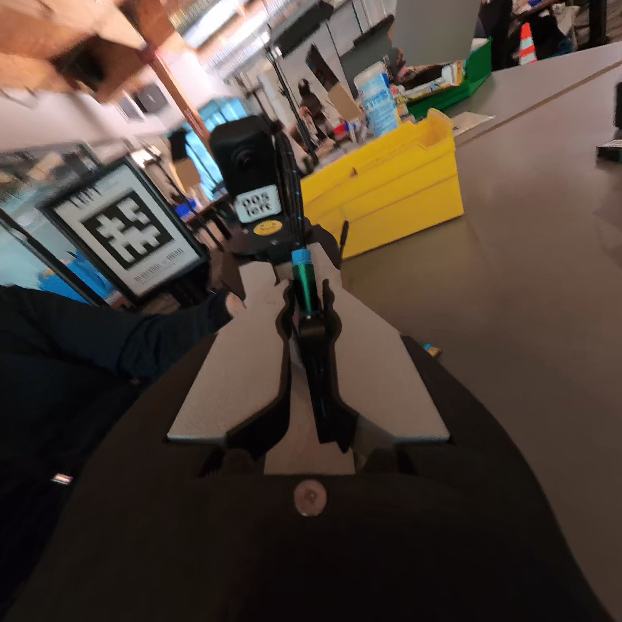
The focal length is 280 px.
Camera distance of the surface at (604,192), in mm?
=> Close to 254 millimetres.
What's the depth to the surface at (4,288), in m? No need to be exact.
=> Close to 0.38 metres.
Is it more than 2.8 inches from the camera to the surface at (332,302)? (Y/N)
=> Y.
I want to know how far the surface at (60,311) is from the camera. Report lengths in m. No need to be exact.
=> Maybe 0.40 metres.
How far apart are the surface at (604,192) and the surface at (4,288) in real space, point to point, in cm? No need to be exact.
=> Around 71 centimetres, point to point.
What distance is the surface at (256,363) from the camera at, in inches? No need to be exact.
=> The camera is 3 inches from the surface at (256,363).
